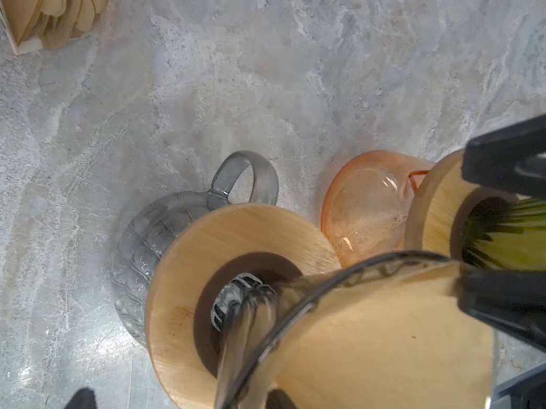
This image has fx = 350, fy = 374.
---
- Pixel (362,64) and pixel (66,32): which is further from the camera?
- pixel (362,64)
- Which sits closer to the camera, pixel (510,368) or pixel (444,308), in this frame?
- pixel (444,308)
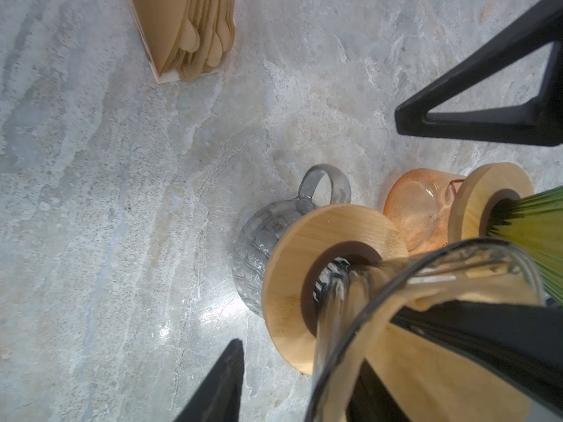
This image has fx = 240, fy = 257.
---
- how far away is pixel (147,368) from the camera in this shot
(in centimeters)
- around 21.4cm
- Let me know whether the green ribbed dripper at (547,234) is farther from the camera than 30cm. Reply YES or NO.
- NO
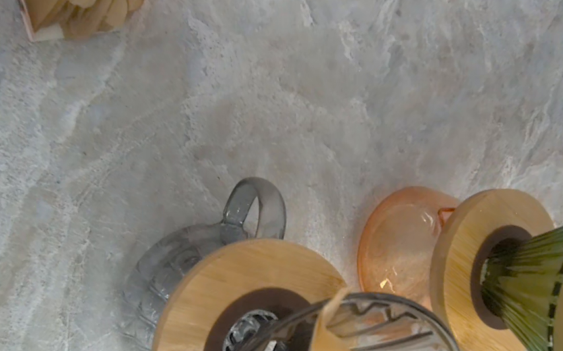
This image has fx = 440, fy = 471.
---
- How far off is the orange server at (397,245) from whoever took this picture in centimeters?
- around 34.2cm
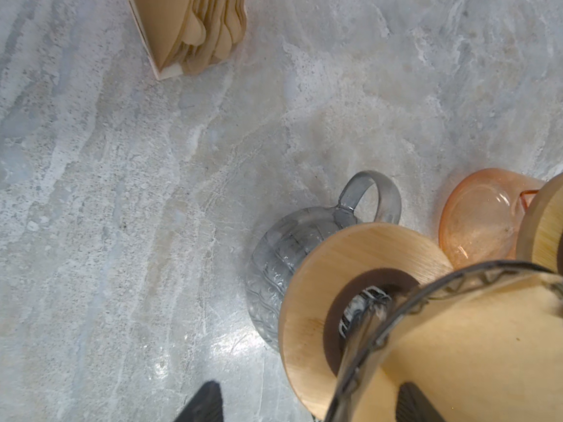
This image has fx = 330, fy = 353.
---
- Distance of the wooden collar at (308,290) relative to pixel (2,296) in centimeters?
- around 20.7cm
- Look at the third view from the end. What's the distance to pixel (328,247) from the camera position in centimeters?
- around 13.3cm
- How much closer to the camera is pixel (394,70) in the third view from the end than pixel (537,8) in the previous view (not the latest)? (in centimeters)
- 15.8cm
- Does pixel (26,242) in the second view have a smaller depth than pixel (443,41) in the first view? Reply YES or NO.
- YES
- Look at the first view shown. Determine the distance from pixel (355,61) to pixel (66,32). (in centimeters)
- around 22.5cm
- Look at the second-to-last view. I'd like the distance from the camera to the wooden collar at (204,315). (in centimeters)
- around 18.4cm
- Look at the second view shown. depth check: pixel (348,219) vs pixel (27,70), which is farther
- pixel (27,70)
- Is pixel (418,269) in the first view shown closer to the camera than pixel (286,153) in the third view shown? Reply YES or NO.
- YES
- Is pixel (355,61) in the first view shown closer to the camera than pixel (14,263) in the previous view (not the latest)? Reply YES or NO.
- NO
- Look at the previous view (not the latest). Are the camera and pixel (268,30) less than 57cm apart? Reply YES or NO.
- YES
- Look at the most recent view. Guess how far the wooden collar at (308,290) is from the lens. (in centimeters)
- around 15.3cm
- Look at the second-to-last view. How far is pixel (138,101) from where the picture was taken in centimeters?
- around 27.9cm
